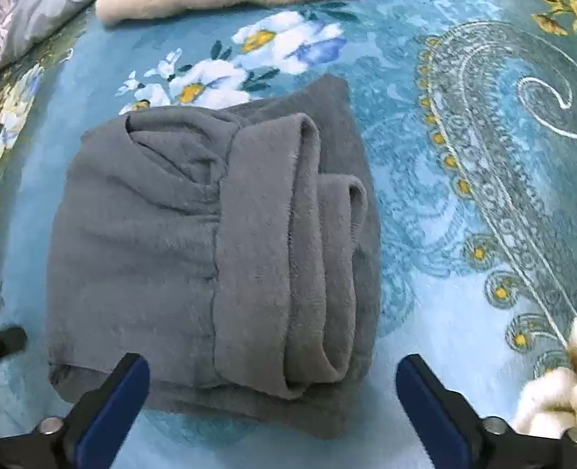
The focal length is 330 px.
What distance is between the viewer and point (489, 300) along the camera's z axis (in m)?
0.15

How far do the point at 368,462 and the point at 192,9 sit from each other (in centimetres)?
42.0

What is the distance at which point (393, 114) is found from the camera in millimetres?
196

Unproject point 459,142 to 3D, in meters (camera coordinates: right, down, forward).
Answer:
(0.104, -0.057, 0.175)

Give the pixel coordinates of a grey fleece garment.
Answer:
(205, 250)

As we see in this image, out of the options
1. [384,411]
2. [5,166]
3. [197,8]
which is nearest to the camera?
[384,411]

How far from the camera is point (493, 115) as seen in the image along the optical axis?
0.558ft

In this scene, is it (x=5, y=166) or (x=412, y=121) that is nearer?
(x=412, y=121)

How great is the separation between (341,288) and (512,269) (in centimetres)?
9.9

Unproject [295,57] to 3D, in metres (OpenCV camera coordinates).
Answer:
(0.007, -0.139, 0.232)

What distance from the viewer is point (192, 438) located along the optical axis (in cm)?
19.7

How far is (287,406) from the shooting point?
0.554ft

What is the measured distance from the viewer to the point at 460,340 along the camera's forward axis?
0.504 feet

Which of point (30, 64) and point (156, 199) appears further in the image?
point (30, 64)

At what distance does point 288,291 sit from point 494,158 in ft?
0.47

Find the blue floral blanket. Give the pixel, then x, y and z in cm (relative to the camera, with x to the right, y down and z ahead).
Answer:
(504, 206), at (12.3, -1.8, 15.9)

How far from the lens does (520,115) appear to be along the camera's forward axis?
0.538 feet

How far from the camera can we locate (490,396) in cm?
14.0
